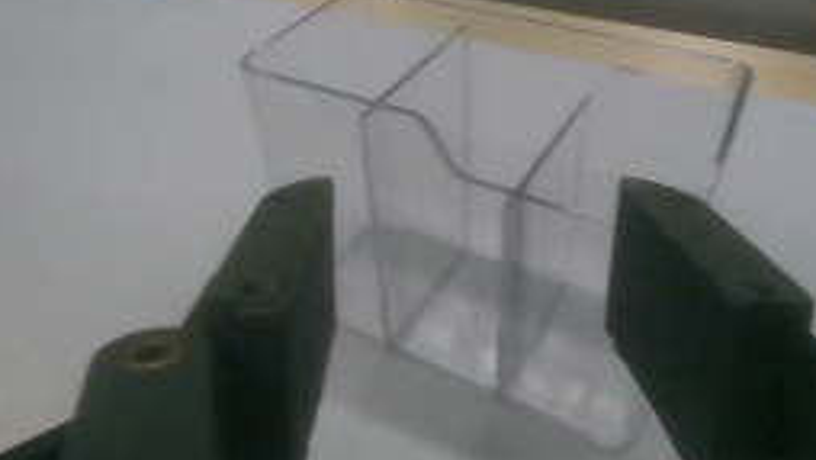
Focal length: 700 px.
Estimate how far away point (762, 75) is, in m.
0.41
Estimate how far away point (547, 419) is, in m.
0.22
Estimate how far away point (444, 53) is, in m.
0.23
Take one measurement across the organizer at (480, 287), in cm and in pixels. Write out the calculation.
Actual span ≈ 11.6 cm
Opposite edges: (408, 352), (513, 21)
Span in the image = √((513 − 408)² + (352 − 21)²) = 347 px
